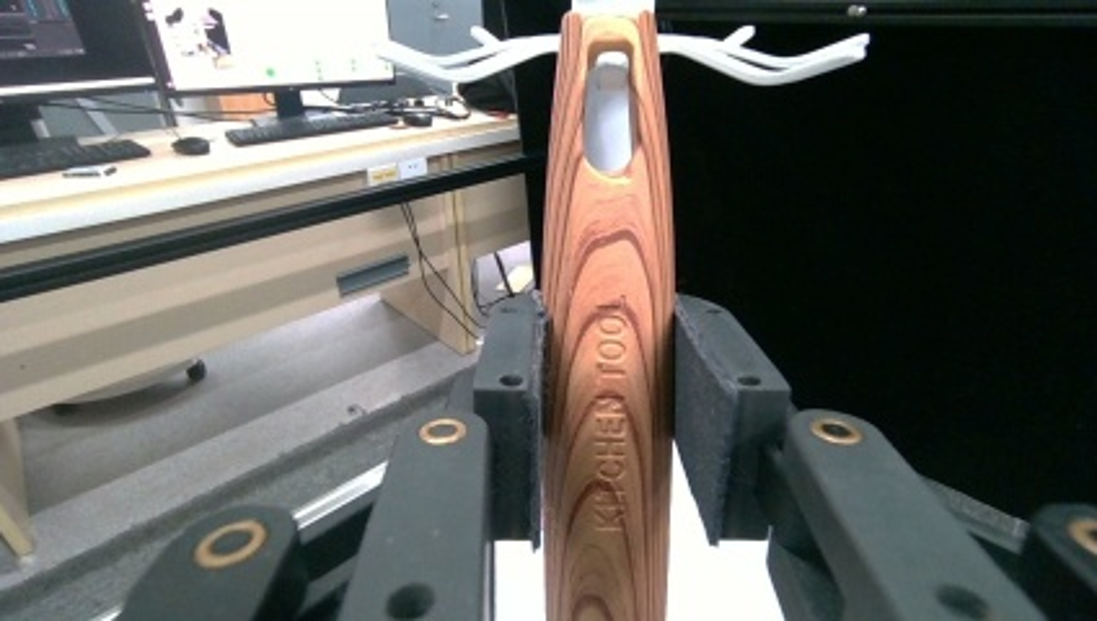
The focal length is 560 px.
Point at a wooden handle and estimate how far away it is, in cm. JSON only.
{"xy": [609, 322], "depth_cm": 9.6}
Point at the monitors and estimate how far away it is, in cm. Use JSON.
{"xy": [265, 40], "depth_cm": 141.1}
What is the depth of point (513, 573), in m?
0.464
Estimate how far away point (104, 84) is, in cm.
127.2
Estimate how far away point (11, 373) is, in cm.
108.6
